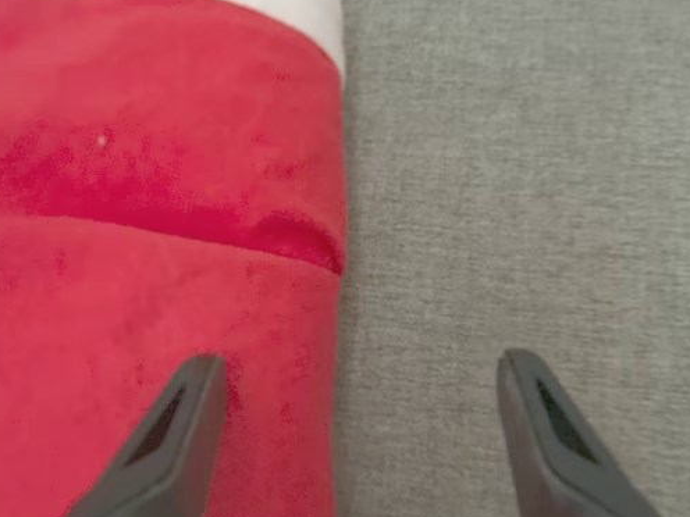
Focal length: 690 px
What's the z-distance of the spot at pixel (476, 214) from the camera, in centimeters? 14.9
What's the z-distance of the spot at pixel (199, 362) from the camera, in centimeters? 10.6
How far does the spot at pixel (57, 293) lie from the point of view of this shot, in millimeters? 120
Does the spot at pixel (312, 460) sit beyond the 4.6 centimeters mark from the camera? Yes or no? Yes.
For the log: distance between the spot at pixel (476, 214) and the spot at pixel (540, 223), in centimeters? 1.4
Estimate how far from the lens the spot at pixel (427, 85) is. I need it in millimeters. 167
